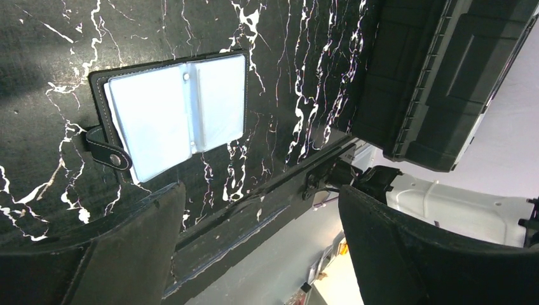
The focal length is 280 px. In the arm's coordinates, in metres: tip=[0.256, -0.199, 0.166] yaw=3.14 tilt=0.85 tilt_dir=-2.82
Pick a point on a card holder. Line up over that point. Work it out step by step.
Card holder: pixel (171, 103)
Where the gripper would land: (136, 108)
Offset right in the picture ≈ 0.031 m
Offset up in the picture ≈ -0.007 m
Picture right, in the arm's axes = (cos(yaw), sin(yaw)) = (cos(3.14), sin(3.14)) = (-1.000, 0.002)
Picture up, in the arm's axes = (-sin(yaw), cos(yaw)) = (-0.002, -1.000)
Move = offset right · picture right + offset up · picture up = 0.031 · (-1.000, 0.002) + (-0.007) · (-0.002, -1.000) = (-0.031, 0.007) m
Goal = tip + move = (0.256, -0.199) + (-0.031, 0.007) = (0.225, -0.192) m
Distance to move = √((-0.031)² + 0.007²) = 0.032 m
Already lined up (within 0.02 m)? 0.032 ≥ 0.02, so no
